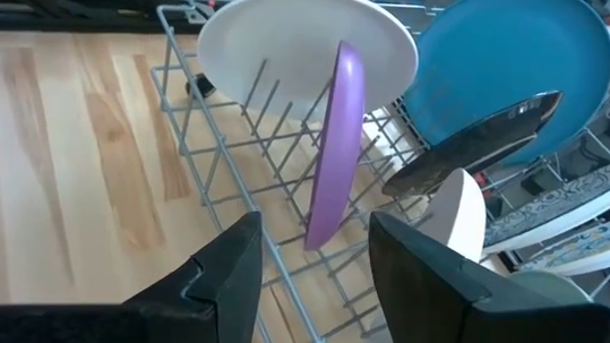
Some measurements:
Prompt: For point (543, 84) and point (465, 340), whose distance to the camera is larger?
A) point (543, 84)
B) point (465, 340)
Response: A

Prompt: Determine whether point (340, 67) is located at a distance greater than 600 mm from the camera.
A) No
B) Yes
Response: A

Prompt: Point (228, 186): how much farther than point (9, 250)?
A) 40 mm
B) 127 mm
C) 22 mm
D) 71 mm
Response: B

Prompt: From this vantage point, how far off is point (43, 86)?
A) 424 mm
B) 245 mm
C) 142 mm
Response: A

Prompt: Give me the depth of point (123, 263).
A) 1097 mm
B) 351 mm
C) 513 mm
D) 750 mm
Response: B

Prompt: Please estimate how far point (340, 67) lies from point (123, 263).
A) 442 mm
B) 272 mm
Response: B

